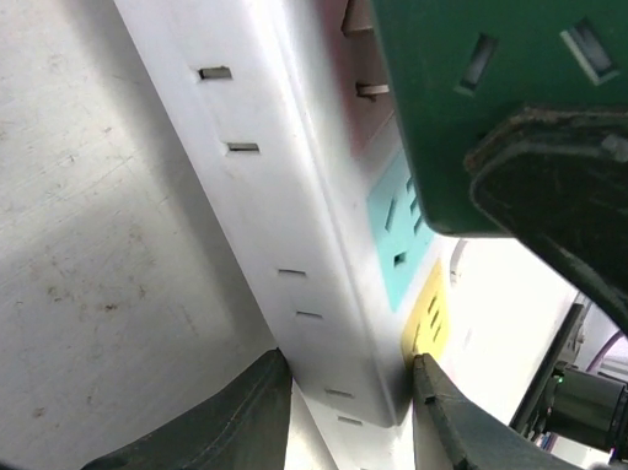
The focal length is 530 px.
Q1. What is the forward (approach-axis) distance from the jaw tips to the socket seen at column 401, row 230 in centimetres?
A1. 1.2 cm forward.

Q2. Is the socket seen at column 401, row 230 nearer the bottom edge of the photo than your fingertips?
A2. Nope.

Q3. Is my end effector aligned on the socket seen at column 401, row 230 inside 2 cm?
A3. Nope.

